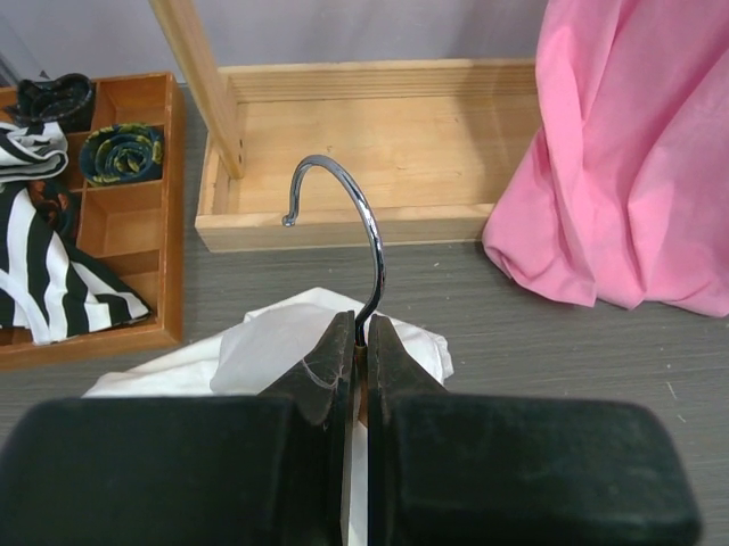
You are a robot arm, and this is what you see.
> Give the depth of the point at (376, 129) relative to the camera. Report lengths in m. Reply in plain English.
The point at (376, 129) is at a depth of 0.57 m.
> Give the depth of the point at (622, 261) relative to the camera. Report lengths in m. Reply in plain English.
The point at (622, 261) is at a depth of 0.46 m.
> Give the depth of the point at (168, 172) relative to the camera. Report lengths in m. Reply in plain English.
The point at (168, 172) is at a depth of 0.49 m.
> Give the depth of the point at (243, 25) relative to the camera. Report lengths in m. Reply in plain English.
The point at (243, 25) is at a depth of 0.56 m.
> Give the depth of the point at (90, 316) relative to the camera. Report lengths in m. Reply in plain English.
The point at (90, 316) is at a depth of 0.40 m.
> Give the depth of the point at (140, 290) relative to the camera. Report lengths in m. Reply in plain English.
The point at (140, 290) is at a depth of 0.47 m.
